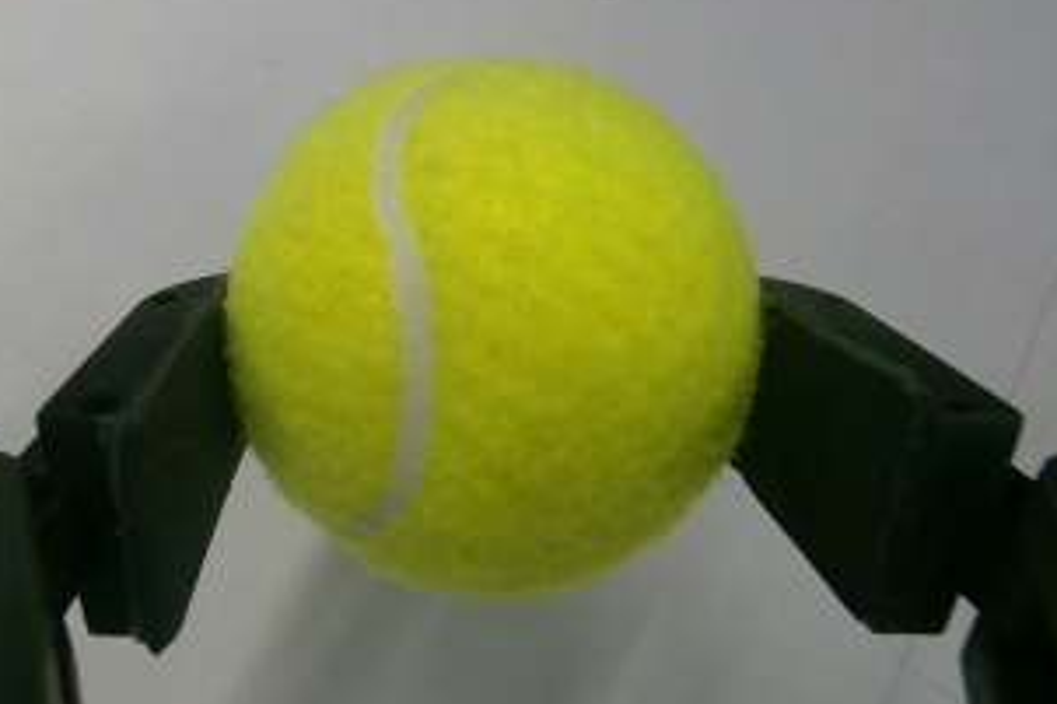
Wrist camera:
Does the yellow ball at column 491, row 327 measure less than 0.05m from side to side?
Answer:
no
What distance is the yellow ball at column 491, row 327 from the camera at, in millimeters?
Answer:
Approximately 81mm.
